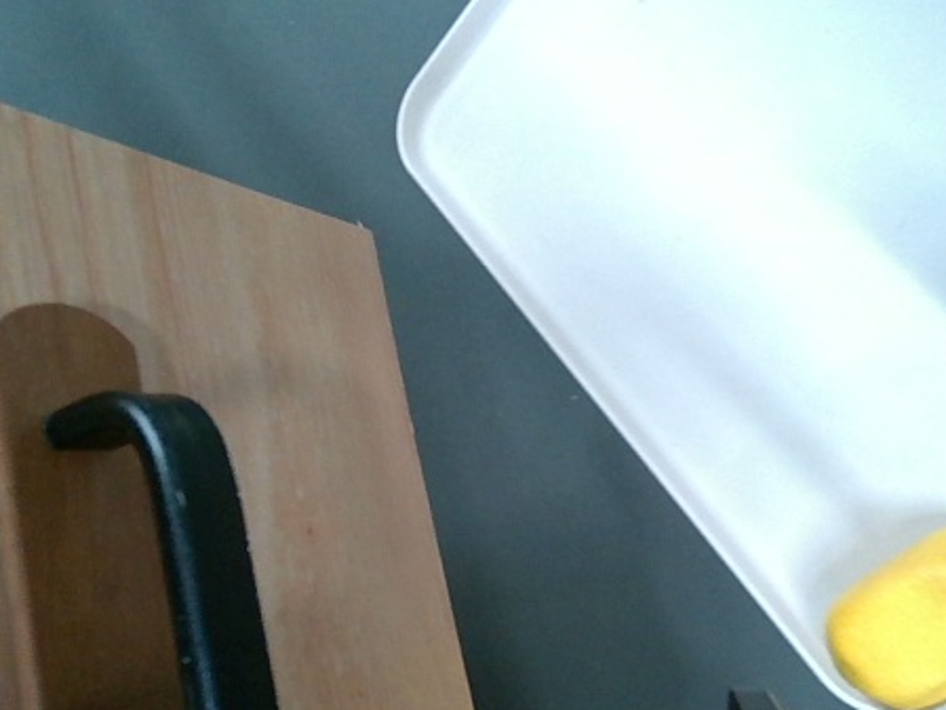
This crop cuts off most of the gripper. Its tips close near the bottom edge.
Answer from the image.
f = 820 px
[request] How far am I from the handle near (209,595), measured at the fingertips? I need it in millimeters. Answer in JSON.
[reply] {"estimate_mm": 60}
